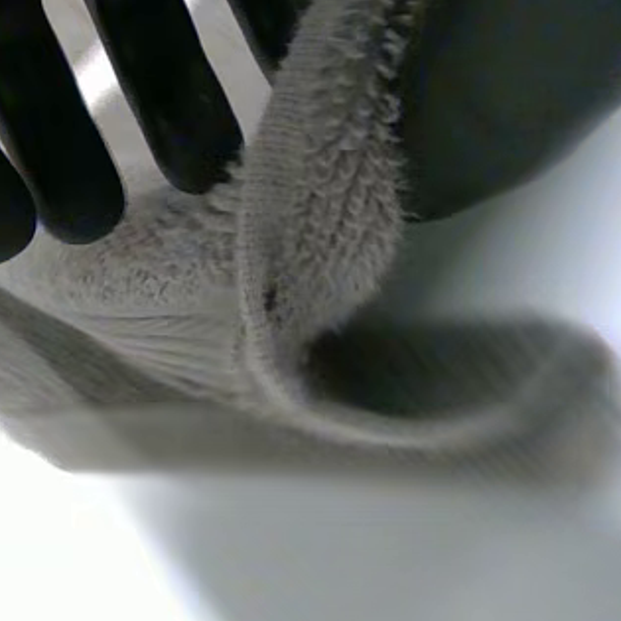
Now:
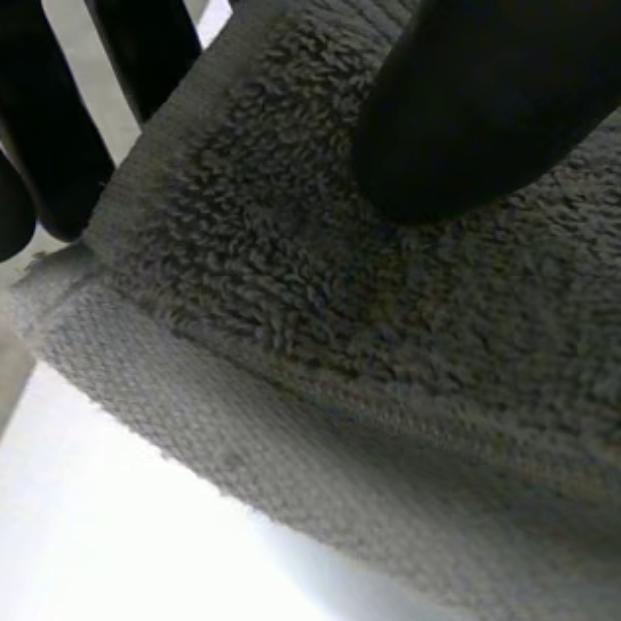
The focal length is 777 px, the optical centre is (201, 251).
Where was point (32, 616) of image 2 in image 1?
out of view
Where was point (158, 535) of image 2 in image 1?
out of view
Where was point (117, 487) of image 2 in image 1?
out of view
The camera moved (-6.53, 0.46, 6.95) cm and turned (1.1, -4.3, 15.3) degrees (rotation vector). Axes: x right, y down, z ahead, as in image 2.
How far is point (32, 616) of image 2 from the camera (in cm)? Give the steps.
In image 1: out of view, so can't triangulate
Depth: about 36.6 cm
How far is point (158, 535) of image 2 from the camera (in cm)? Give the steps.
In image 1: out of view, so can't triangulate
Depth: about 30.2 cm
